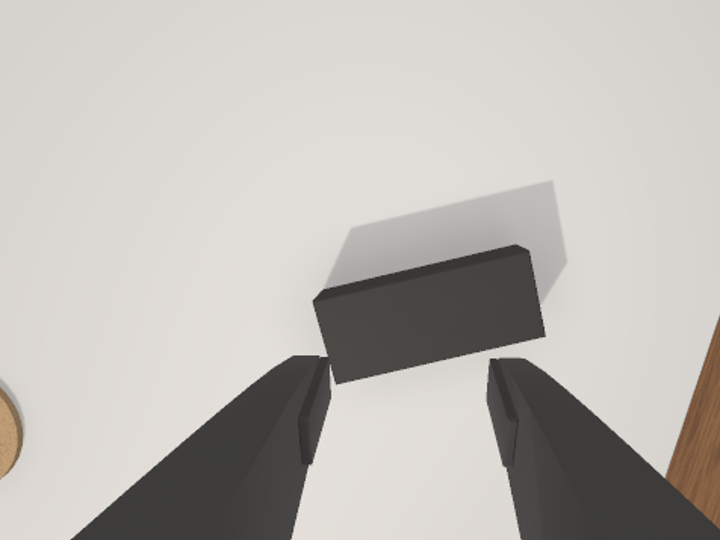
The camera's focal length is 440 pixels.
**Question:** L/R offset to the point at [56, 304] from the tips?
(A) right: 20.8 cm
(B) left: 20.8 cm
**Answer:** B

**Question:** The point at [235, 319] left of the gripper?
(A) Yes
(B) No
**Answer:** A

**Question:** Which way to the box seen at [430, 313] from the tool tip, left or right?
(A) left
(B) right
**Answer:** B

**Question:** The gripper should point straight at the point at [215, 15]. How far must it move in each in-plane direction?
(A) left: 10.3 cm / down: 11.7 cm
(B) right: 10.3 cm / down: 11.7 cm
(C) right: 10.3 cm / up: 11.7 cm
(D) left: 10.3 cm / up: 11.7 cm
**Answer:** D

